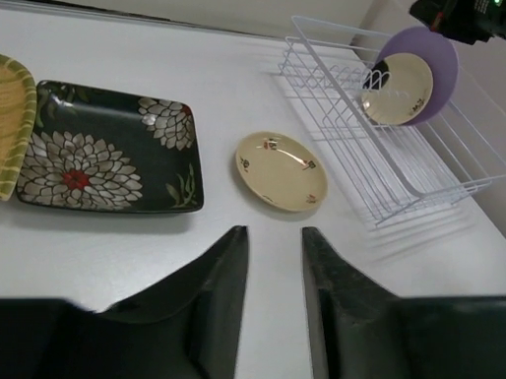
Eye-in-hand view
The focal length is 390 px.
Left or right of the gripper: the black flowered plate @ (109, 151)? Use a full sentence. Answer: Measured against the claw, the black flowered plate @ (109, 151) lies left.
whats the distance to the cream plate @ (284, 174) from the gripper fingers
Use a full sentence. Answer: The gap between the jaw tips and the cream plate @ (284, 174) is about 0.440 metres.
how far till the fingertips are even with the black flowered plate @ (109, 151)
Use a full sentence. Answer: For the fingertips to be even with the black flowered plate @ (109, 151), the arm must advance 0.250 metres.
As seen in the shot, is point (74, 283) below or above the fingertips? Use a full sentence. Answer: In the shot, point (74, 283) is below the fingertips.
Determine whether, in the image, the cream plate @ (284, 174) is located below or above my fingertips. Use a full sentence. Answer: The cream plate @ (284, 174) appears above the fingertips in the image.
